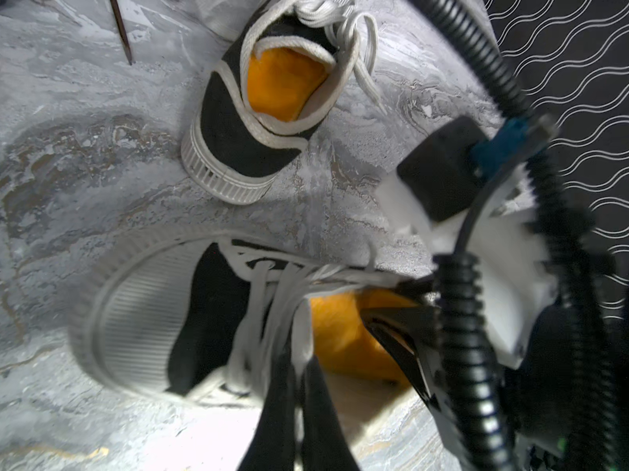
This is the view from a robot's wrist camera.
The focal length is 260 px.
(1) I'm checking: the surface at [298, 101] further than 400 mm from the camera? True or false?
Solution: false
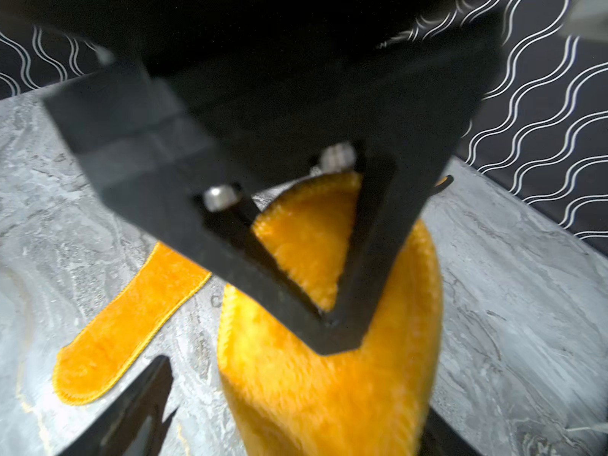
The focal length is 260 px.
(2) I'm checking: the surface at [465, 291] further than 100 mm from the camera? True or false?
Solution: true
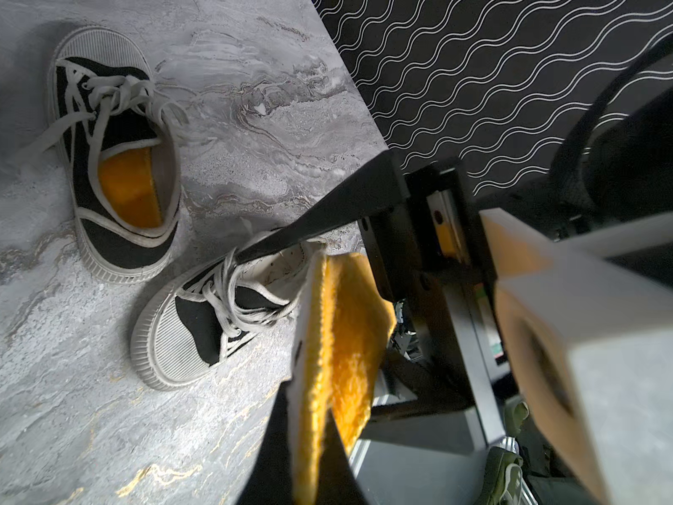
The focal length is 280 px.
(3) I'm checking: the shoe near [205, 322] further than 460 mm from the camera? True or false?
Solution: false
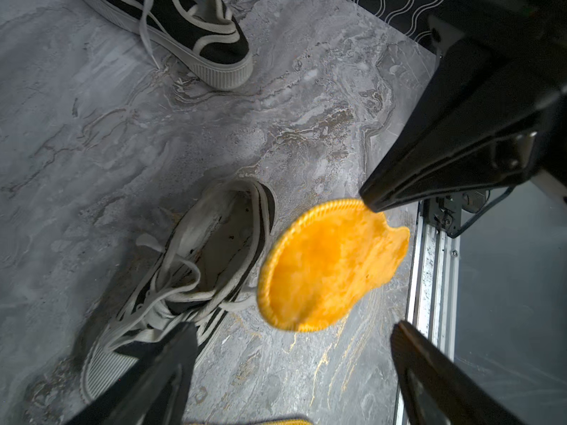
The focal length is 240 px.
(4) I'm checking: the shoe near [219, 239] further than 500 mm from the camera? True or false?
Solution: false
